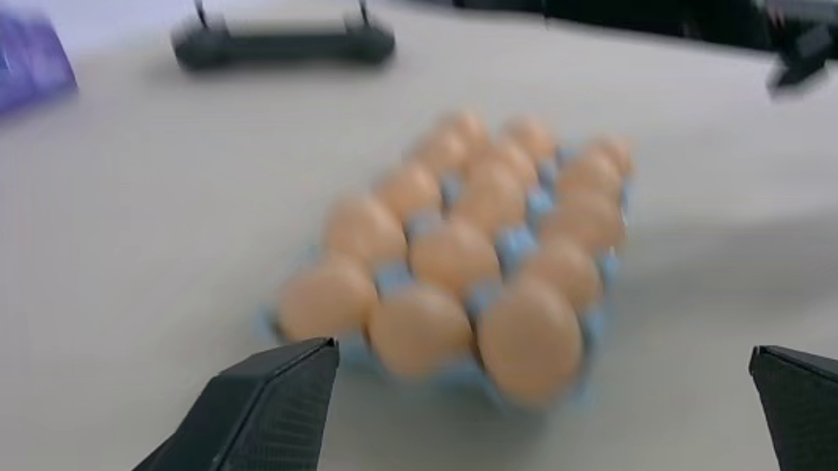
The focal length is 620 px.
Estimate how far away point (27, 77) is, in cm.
49.2
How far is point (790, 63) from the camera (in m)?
0.358
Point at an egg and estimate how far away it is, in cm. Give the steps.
Location: (528, 328)
Opposite edges: (494, 302), (571, 387)
Size in pixels = sqrt((571 - 494)**2 + (387 - 302)**2) = 115 px
Actual size ~ 4.2 cm
Depth = focal length * actual size / size in pixels = 620 * 4.2 / 115 = 22.6 cm
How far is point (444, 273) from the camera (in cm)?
26.8
